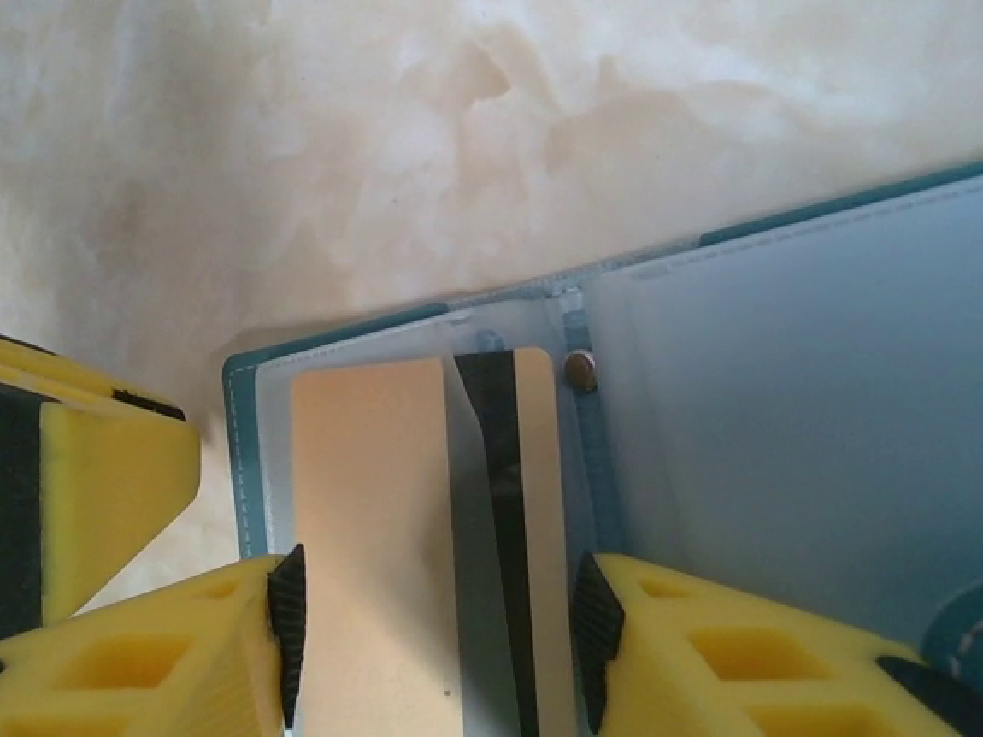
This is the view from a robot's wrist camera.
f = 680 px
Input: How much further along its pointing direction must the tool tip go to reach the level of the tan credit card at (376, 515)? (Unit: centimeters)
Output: Approx. 1.9 centimeters.
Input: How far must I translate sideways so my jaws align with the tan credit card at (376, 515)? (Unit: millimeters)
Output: Left by 10 millimeters.
